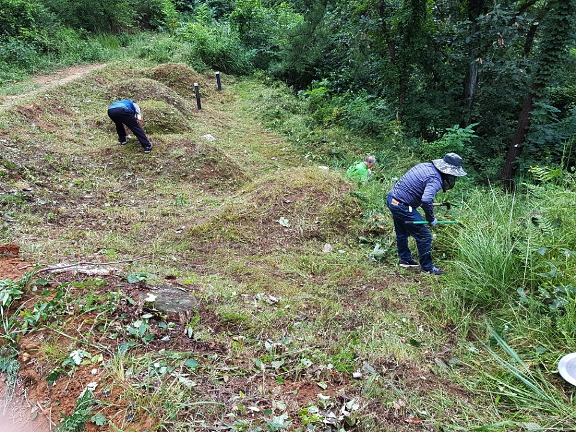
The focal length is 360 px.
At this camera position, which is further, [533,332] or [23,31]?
[23,31]

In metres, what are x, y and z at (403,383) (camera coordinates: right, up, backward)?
(0.90, -1.30, -2.82)

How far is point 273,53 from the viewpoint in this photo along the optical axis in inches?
612

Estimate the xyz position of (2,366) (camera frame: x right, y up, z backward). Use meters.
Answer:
(-1.96, -1.03, -2.49)

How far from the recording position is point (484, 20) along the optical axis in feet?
24.4

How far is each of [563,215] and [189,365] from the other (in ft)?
13.1

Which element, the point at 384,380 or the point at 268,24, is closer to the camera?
the point at 384,380

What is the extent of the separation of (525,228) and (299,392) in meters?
2.97

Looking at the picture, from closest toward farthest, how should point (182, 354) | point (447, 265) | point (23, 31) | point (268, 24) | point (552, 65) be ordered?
point (182, 354)
point (447, 265)
point (552, 65)
point (23, 31)
point (268, 24)

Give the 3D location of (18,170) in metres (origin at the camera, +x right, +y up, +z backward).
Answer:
(-4.31, 0.72, -5.80)

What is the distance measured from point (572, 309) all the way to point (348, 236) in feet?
9.46

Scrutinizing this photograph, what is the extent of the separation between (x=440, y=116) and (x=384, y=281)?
6551mm

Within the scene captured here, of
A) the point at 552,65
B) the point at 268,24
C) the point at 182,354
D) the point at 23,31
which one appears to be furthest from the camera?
the point at 268,24

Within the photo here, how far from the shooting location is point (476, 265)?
376cm

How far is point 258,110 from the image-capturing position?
467 inches

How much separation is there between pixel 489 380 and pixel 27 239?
190 inches

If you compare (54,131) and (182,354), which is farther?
(54,131)

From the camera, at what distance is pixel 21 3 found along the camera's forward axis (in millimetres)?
12594

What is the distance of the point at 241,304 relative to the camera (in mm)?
3559

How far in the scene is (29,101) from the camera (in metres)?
8.57

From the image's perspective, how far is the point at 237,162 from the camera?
834cm

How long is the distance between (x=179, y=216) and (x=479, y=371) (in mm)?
4435

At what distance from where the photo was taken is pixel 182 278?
3.81 meters
